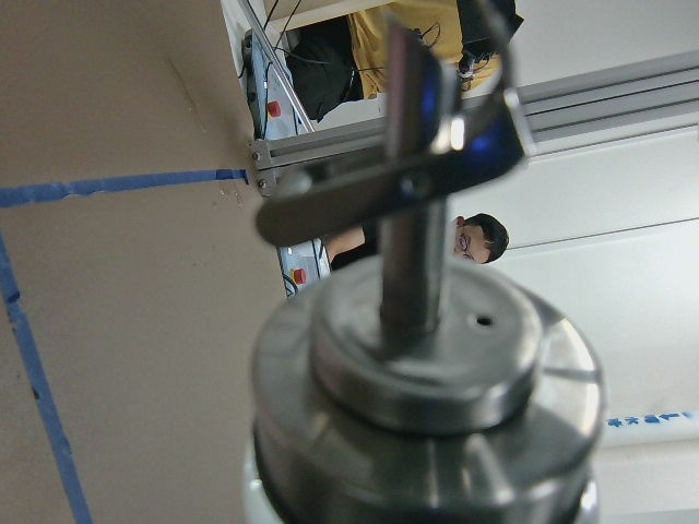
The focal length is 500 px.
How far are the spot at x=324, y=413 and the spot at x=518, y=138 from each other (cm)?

7.3 centimetres

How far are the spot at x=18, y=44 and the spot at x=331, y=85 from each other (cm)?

124.9 centimetres

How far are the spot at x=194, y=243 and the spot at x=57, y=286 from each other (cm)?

16.5 centimetres

